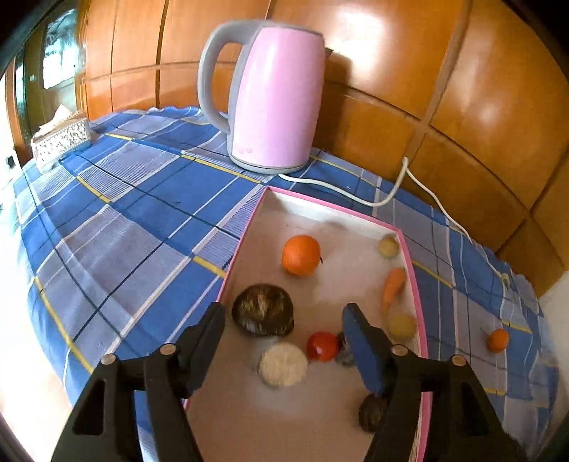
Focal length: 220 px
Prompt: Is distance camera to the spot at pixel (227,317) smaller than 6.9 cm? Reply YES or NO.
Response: NO

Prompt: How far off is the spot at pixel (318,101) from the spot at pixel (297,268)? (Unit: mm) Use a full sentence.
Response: The distance of the spot at pixel (297,268) from the spot at pixel (318,101) is about 257 mm.

